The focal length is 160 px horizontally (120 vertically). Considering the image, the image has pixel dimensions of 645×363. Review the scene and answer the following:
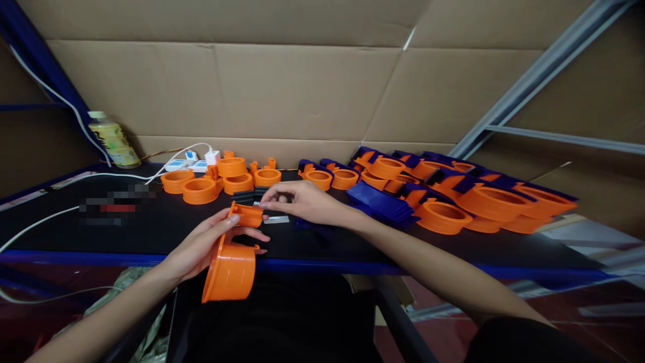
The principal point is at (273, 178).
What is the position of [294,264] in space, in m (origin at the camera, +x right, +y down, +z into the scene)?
(0.040, 0.213, 0.301)

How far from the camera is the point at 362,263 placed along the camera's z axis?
32.0 cm

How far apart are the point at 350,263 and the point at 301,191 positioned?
9.59 inches

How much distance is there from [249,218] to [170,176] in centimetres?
26.6

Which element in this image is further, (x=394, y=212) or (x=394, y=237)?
(x=394, y=212)

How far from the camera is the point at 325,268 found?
31.1 cm

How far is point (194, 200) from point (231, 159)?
0.528 ft

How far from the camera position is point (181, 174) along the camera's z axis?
0.407 m

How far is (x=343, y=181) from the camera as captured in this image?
45.9 centimetres

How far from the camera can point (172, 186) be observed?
0.393 metres

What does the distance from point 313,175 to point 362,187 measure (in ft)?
0.416

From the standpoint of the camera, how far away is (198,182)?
37.3 centimetres

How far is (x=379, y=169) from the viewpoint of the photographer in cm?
44.5

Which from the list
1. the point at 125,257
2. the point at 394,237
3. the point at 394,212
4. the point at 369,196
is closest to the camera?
the point at 394,237

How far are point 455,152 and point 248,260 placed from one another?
2.366ft

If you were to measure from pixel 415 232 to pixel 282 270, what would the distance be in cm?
29.8

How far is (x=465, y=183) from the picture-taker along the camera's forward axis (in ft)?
1.210

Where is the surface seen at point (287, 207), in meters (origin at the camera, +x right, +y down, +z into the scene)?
(0.021, 0.057, 0.239)

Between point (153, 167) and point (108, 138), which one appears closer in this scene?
point (108, 138)

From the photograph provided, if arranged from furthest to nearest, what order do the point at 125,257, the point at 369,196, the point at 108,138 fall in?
1. the point at 125,257
2. the point at 108,138
3. the point at 369,196

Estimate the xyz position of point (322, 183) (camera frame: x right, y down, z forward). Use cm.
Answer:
(13.6, 2.1, 44.3)

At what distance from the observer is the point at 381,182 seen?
17.83 inches

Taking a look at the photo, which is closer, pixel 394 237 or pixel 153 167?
pixel 394 237
